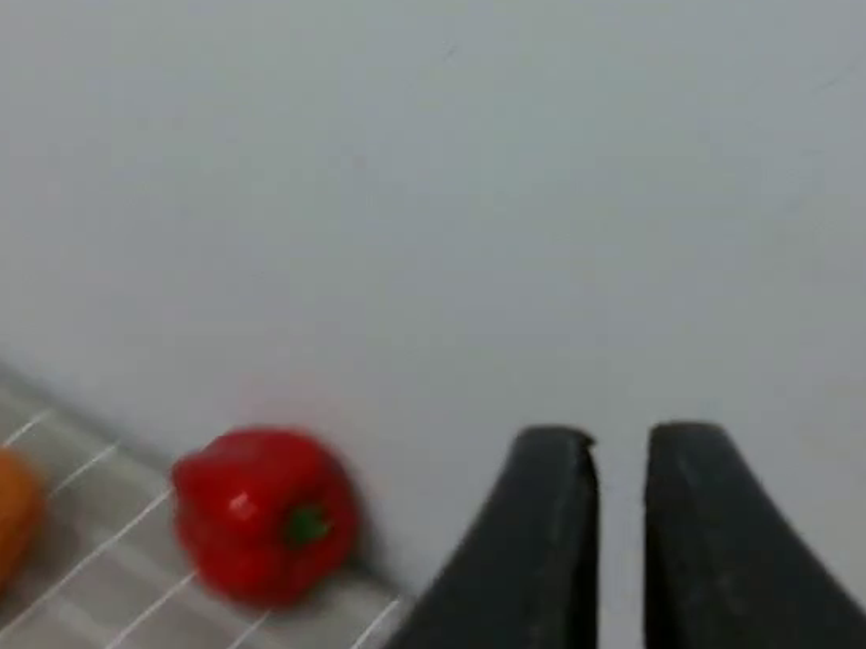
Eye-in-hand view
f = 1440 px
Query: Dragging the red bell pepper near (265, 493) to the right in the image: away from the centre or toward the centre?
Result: toward the centre
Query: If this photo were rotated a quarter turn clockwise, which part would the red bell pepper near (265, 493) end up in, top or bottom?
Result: top
